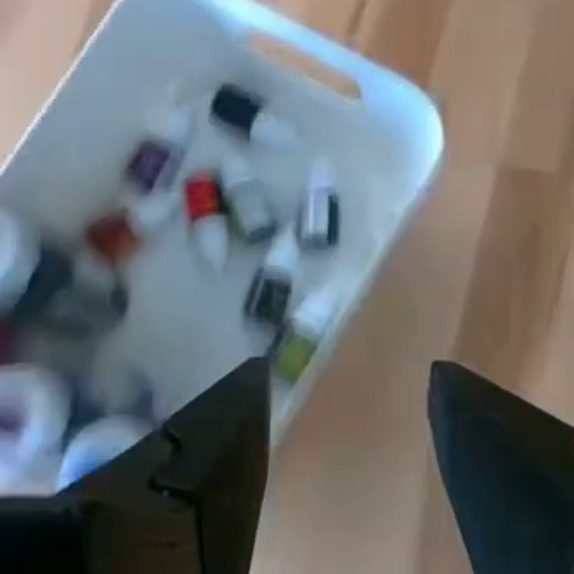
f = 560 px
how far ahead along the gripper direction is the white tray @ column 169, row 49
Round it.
About 17 cm, forward only.

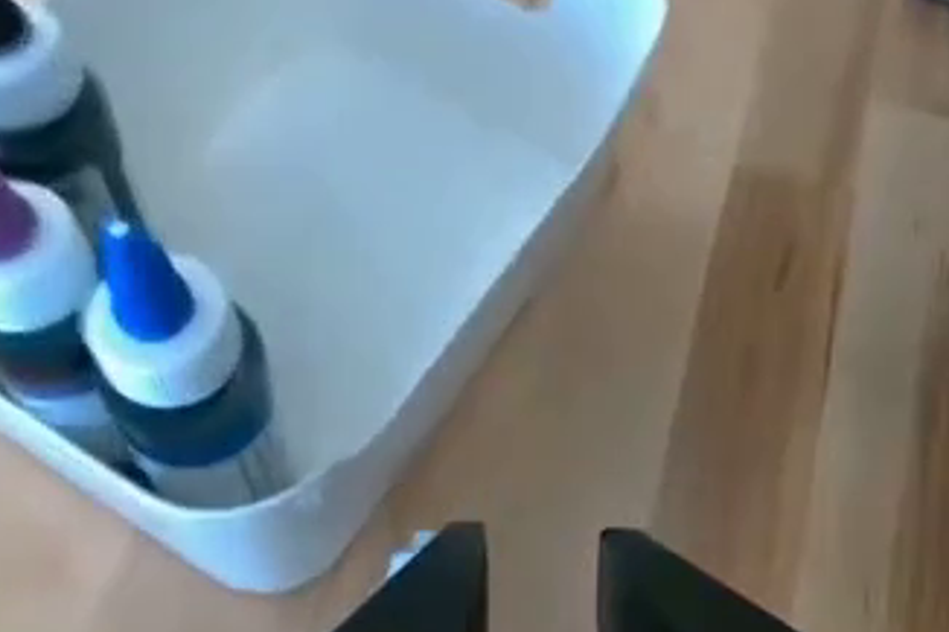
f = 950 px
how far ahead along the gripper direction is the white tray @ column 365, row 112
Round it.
About 25 cm, forward only.

